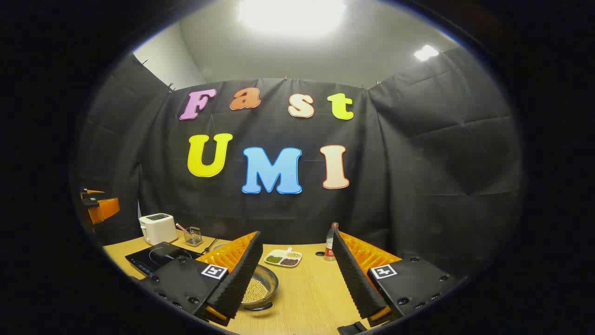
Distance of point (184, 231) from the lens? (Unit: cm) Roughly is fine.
54 centimetres
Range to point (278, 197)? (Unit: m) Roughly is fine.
0.84 metres
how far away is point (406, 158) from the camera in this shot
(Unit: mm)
678 millimetres
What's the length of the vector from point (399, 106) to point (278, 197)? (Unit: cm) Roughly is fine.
101 centimetres
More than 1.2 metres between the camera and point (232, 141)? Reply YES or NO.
NO
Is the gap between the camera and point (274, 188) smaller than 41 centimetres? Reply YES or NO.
NO
